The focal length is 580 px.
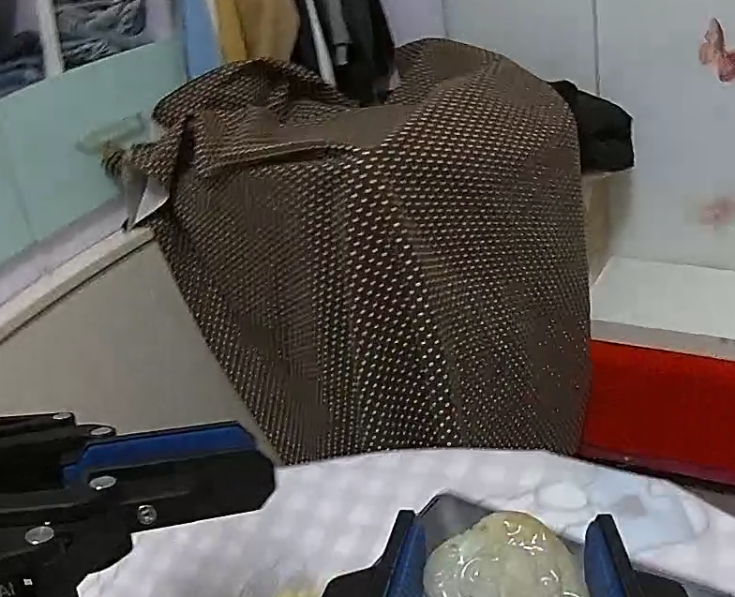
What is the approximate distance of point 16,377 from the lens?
2.320 ft

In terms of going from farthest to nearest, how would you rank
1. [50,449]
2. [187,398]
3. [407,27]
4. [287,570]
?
[407,27] → [187,398] → [287,570] → [50,449]

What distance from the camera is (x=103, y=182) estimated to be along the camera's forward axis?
0.886m

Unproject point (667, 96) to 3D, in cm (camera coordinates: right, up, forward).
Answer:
(59.0, 44.5, 103.5)

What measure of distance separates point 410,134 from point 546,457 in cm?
44.3

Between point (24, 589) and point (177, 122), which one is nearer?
point (24, 589)

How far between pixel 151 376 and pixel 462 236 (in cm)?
54.5

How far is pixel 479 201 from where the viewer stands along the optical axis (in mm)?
726

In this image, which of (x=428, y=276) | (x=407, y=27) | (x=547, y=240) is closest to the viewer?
(x=428, y=276)

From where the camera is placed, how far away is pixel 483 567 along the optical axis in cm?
10.7

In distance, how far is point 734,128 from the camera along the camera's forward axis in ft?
3.197

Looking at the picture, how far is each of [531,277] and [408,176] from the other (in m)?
0.293

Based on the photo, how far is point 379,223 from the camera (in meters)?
0.634

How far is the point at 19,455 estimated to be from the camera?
0.513ft

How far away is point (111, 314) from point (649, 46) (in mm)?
1103

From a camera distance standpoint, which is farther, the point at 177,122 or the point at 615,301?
the point at 615,301

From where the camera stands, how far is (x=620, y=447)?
3.518 feet

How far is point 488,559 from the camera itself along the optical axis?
0.108 meters

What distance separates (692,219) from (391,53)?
0.766 m

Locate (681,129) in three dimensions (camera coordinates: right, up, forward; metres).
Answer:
(0.627, 0.377, 1.048)

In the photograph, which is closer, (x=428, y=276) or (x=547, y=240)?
(x=428, y=276)

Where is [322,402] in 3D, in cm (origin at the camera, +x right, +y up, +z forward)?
(-6.9, -15.1, 84.8)

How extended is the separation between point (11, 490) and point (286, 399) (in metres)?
0.824
